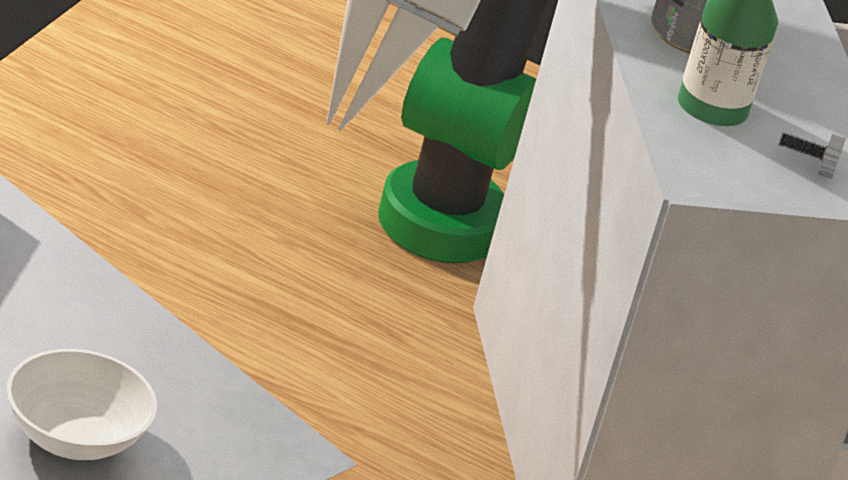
Could you estimate how far the surface at 726,436 is from the camera in metres? 2.38 m
camera to the surface at 812,10 distance pls
Use metres. 2.50 m
What is the distance between the camera and the bowl at 80,403 in metres? 2.49 m
Check whether the distance from the camera to the surface at 737,360 is below 3 m. Yes
